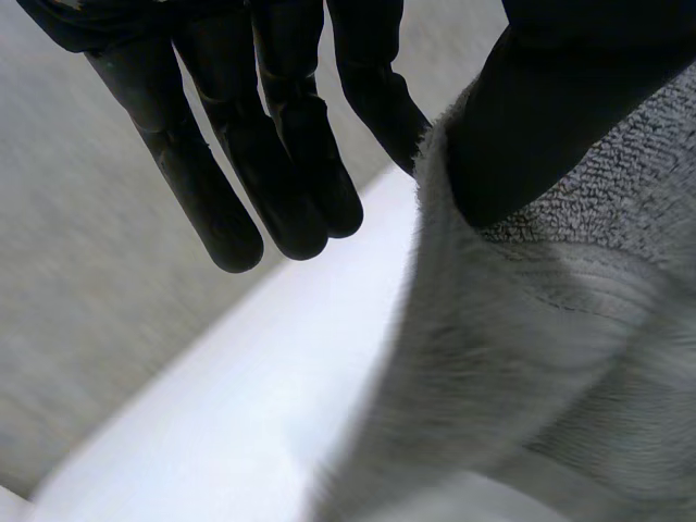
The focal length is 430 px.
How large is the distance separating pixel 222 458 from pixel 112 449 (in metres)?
0.261

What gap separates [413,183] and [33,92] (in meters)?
0.525

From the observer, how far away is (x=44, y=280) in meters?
0.578

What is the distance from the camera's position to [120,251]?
0.616 meters

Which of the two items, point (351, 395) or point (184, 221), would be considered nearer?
point (351, 395)

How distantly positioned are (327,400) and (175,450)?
0.657ft

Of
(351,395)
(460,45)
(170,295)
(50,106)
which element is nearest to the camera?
(351,395)

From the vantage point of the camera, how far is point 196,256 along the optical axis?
2.189 feet

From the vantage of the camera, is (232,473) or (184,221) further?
(184,221)

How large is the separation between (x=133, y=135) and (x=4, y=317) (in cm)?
29.9

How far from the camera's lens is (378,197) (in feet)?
2.287

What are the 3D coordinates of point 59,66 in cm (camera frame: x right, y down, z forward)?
(-38.0, -26.0, 55.5)

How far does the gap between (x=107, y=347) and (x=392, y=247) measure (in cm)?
44.7

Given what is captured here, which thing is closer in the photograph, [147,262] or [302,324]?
[302,324]

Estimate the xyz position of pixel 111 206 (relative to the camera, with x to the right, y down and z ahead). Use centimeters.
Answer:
(-33.8, -8.3, 60.4)

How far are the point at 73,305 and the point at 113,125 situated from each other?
0.849ft

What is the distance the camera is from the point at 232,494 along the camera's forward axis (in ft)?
1.114

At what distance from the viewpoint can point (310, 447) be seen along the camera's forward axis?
0.330m

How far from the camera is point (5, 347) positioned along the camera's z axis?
569 mm

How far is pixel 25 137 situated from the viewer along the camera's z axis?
1.799 ft

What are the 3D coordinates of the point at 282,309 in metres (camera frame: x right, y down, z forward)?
(-0.089, 0.060, 0.571)

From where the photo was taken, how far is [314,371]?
410mm

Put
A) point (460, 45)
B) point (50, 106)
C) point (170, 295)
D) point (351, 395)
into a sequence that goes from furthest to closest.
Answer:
point (460, 45), point (170, 295), point (50, 106), point (351, 395)
